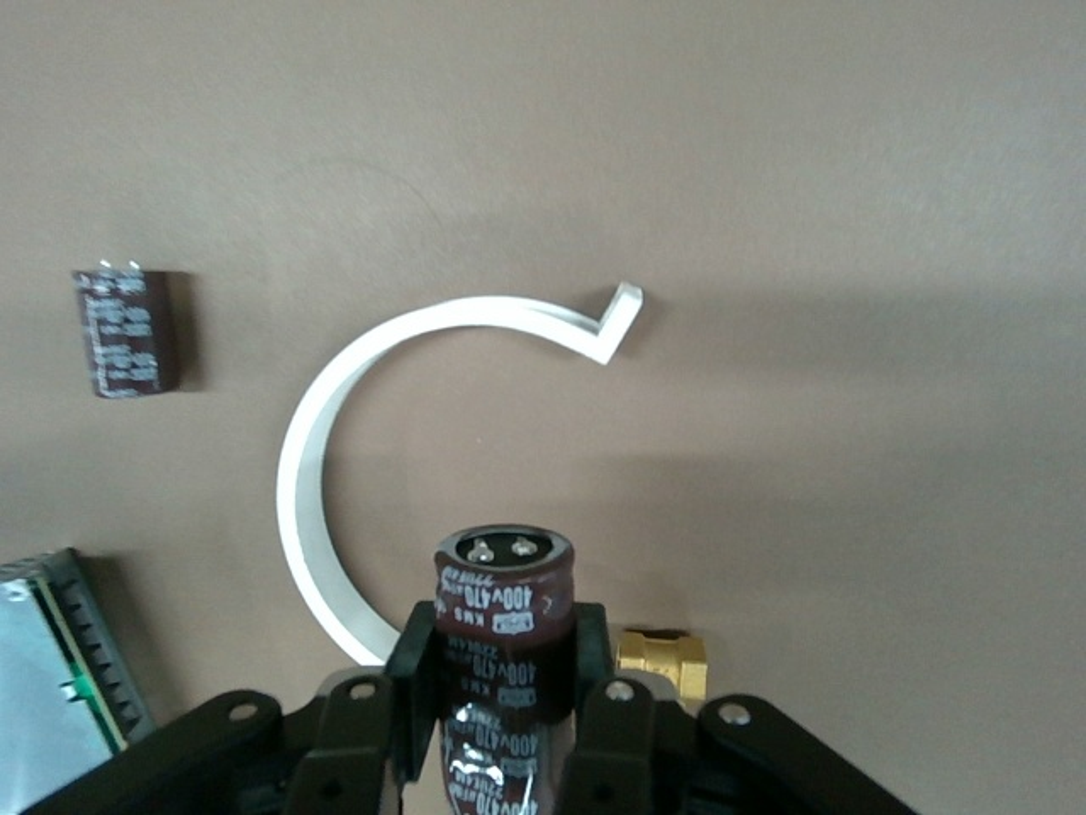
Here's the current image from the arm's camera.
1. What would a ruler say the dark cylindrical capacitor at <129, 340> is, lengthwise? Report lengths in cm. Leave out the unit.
4.6
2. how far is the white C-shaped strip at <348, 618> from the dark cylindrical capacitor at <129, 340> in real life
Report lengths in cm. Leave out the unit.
13.4
